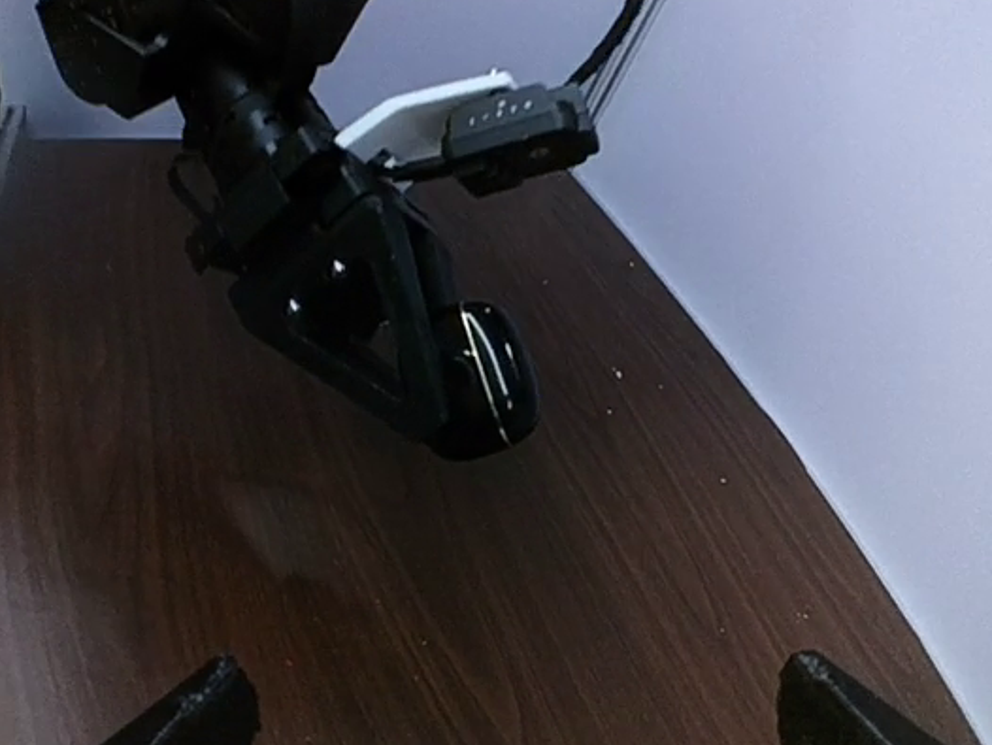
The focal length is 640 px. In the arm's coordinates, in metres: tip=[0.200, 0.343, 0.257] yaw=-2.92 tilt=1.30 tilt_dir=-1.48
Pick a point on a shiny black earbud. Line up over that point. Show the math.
Shiny black earbud: pixel (487, 364)
Spot straight below the gripper: below the picture
Error right in the picture ≈ 0.007 m
Error up in the picture ≈ 0.123 m
Picture right, in the arm's axes = (cos(yaw), sin(yaw)) = (cos(-2.92), sin(-2.92)) = (-0.976, -0.220)
Picture up, in the arm's axes = (-sin(yaw), cos(yaw)) = (0.220, -0.976)
Move = error right × picture right + error up × picture up = 0.007 × (-0.976, -0.220) + 0.123 × (0.220, -0.976) = (0.020, -0.122) m
New position = tip + move = (0.200, 0.343) + (0.020, -0.122) = (0.220, 0.221) m
Length of the move = √(0.020² + (-0.122)²) = 0.124 m
Already lined up (within 0.02 m)? 0.124 ≥ 0.02, so no
